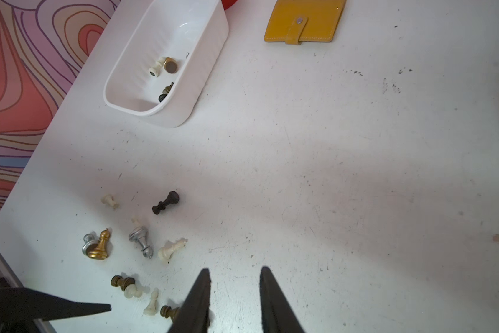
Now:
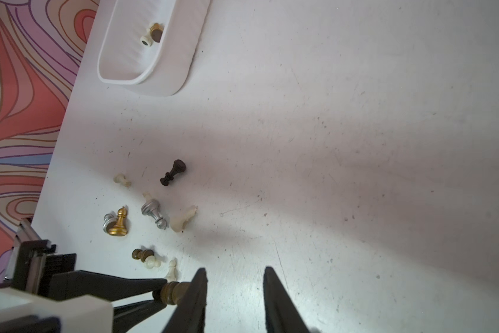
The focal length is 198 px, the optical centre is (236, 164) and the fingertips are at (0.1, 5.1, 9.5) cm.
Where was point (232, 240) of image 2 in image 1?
[218, 277]
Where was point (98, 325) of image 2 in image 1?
out of view
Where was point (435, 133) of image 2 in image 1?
[393, 207]
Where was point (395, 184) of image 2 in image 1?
[362, 244]
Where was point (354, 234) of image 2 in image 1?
[327, 283]
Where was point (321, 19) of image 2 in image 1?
[312, 94]
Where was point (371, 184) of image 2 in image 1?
[343, 241]
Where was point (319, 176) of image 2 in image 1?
[301, 227]
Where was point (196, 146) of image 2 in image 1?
[192, 181]
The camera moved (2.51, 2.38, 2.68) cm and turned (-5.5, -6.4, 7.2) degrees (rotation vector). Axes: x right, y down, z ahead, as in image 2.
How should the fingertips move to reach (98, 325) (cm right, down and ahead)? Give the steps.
Same point in image 1: out of view, so can't triangulate
Depth by eye ~ 9.3 cm
Right of the camera ~ -6.4 cm
Down from the camera ~ 7.0 cm
Offset = (right, down, depth) - fingertips = (-6.4, 7.0, 9.3) - (0.1, 5.1, 9.5) = (-6.5, 1.9, -0.2) cm
Between the fingers? no
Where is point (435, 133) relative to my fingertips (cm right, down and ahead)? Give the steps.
Same point in image 1: (393, 207)
Lens distortion: small, but non-square pixels can throw off triangulation
Depth by eye ~ 16.0 cm
Right of the camera ~ 16.2 cm
Down from the camera ~ -2.4 cm
Offset = (right, down, depth) - fingertips = (16.2, -2.4, 16.0) - (0.1, 5.1, 9.5) = (16.1, -7.5, 6.5) cm
Between the fingers? no
